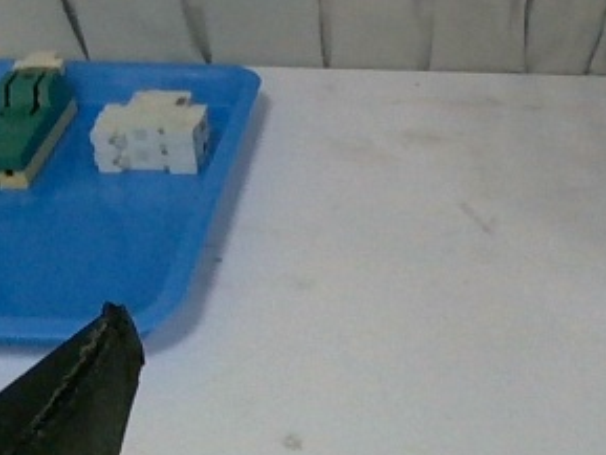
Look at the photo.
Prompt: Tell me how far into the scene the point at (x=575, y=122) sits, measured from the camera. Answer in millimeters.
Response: 668

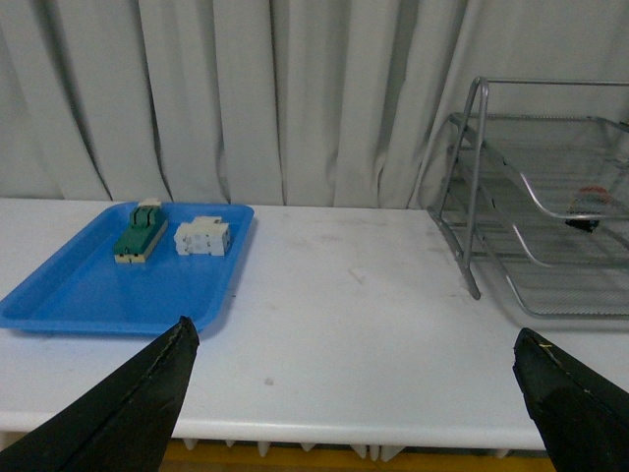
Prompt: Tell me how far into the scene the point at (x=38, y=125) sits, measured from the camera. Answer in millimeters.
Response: 656

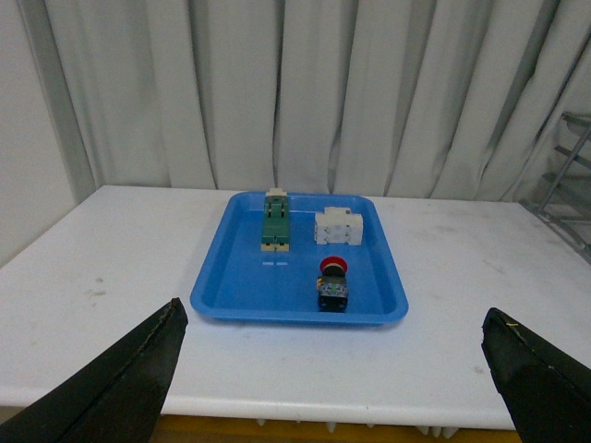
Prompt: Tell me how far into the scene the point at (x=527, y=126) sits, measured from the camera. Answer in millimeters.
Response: 653

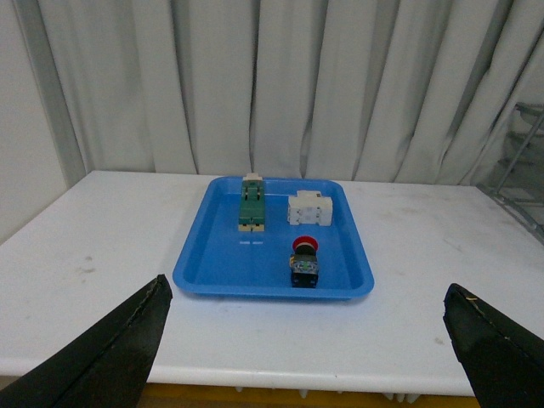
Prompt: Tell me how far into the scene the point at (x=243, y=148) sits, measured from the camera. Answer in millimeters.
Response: 713

